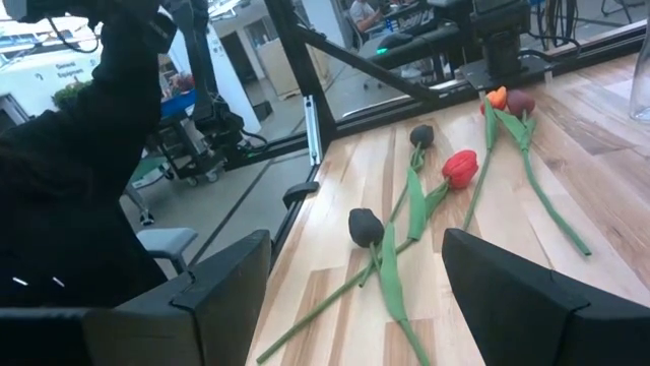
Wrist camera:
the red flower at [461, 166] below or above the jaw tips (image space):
above
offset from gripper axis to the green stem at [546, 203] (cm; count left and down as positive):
-20.2, 7.3
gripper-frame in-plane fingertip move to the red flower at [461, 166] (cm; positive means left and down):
-14.5, 5.8
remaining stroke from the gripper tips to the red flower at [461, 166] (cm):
26.7
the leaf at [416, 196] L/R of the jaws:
right
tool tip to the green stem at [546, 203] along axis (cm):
19.3
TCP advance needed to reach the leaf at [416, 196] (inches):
9.8
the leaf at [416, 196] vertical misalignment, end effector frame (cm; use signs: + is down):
8.9
